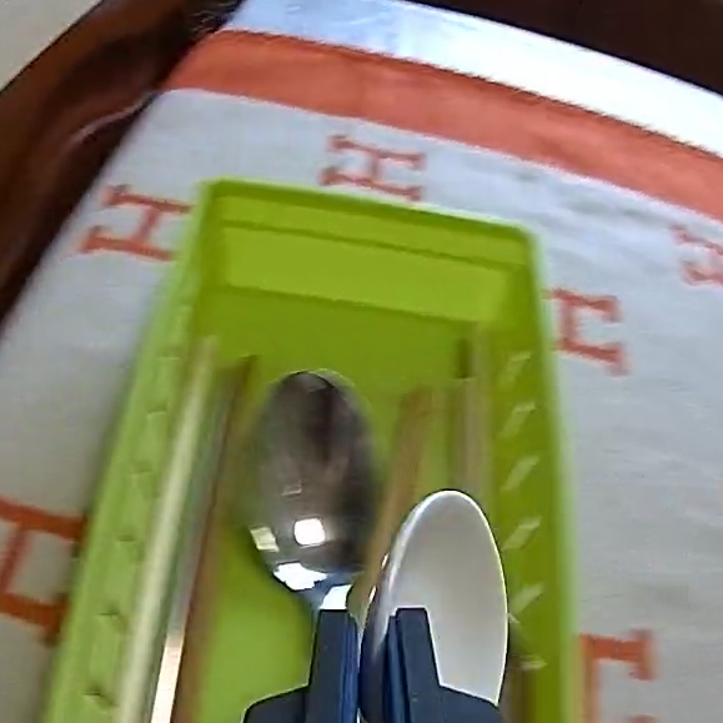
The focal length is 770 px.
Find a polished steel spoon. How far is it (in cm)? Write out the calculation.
Pixel: (307, 476)
Opposite edges: (303, 596), (317, 372)
Apparent size = √((317 - 303)² + (596 - 372)²) = 224 px
Physical size ≈ 6.6 cm
Distance = focal length · physical size / apparent size = 770 · 6.6 / 224 = 22.7 cm
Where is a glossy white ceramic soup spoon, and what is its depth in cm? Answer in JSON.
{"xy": [445, 582], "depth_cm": 15.5}
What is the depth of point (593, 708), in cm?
21.4
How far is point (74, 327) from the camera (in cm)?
26.5
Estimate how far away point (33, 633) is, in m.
0.20
